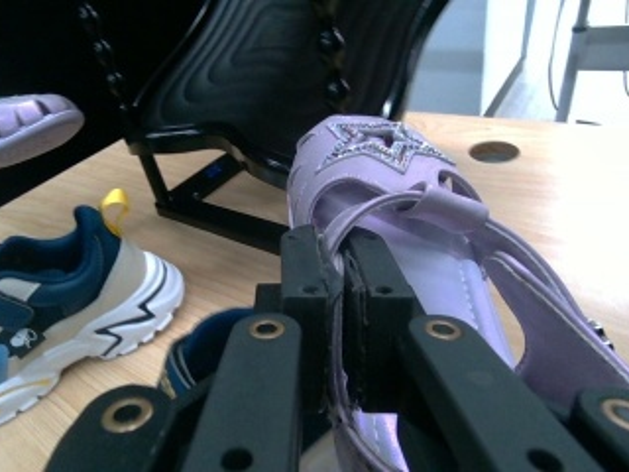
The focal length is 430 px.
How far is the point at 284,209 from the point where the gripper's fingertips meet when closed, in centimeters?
33.4

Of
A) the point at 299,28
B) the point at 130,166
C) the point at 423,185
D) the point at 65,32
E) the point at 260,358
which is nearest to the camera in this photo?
the point at 260,358

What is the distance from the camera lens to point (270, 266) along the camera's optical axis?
37.4cm

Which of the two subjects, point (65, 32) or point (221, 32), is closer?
point (221, 32)

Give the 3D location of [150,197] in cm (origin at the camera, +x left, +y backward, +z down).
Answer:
(20.0, -51.0, -4.7)

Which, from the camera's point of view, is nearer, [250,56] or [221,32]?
[250,56]

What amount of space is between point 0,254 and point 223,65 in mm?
252

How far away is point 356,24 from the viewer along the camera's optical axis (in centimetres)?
35.3

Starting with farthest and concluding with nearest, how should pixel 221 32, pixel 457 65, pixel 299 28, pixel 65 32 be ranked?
1. pixel 457 65
2. pixel 65 32
3. pixel 221 32
4. pixel 299 28

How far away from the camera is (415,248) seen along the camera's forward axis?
0.13m

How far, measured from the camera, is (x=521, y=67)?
2.20 metres

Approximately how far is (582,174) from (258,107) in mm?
308

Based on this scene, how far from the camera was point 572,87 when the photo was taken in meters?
1.55

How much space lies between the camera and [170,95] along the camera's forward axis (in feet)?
1.38

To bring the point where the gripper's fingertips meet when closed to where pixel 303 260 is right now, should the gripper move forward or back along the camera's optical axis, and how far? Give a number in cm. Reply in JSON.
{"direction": "back", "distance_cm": 2.3}

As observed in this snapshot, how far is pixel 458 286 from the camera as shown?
0.416 ft

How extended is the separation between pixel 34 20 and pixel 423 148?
1.23 metres

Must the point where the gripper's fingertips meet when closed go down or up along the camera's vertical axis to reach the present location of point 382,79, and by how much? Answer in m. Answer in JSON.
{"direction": "up", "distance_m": 0.120}

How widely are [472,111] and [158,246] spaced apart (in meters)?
1.63

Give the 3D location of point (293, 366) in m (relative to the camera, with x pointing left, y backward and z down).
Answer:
(0.003, -0.062, 0.019)

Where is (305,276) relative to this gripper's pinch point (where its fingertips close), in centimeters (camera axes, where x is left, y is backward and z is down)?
(0.5, 2.9, 0.2)

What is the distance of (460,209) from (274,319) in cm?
6.3

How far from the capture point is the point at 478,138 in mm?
495

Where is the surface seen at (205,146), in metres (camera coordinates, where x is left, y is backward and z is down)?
(0.094, -0.361, -0.077)

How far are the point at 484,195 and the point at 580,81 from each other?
58.15 inches

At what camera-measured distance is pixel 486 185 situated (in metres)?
0.42

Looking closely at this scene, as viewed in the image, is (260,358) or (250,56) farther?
(250,56)
